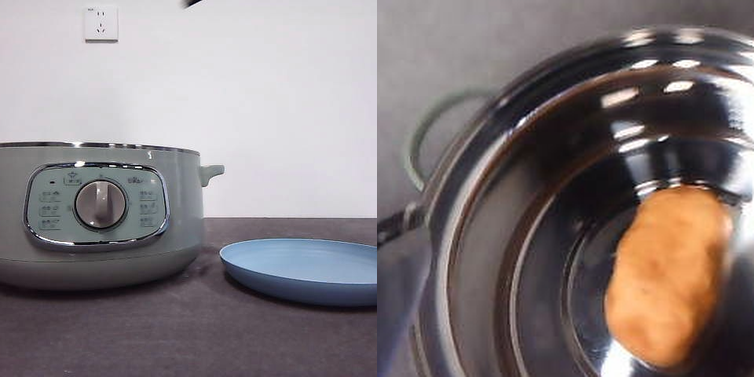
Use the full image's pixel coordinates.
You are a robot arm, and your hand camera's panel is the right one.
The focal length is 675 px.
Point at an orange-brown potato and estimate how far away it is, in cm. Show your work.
Pixel: (669, 275)
Edge pixels: (645, 362), (691, 186)
Size in pixels = √((691 − 645)² + (362 − 186)²) = 182 px
Real size ≈ 9.3 cm
Depth = focal length × real size / size in pixels = 675 × 9.3 / 182 = 34.5 cm
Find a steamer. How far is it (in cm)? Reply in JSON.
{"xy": [672, 39], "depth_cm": 35.5}
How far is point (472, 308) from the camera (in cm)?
34.7
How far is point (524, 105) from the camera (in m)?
0.351
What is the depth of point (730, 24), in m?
0.532
